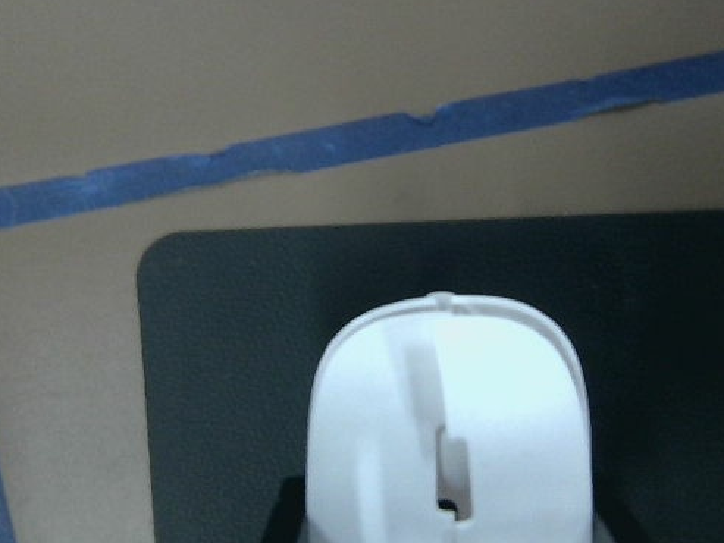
- distance from camera to the point at <132, 160> (m): 0.169
- farther from lens, the point at <326, 129> or the point at <420, 310>: point at <326, 129>
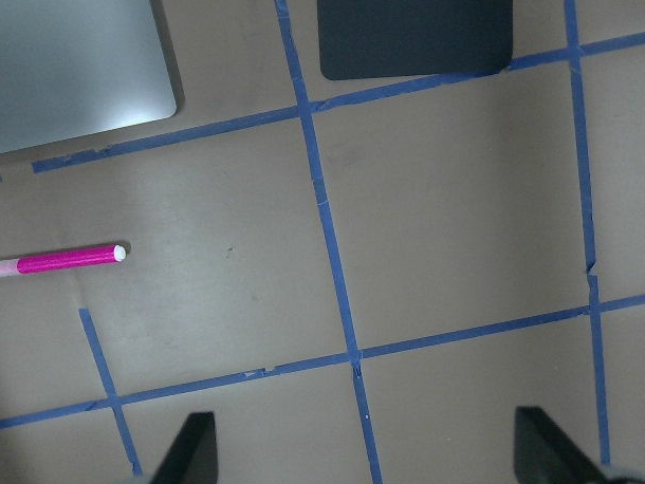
- distance from camera to the point at <185, 220> (m): 0.454
- farther from lens, the point at <623, 63> or the point at <141, 409>: point at <141, 409>
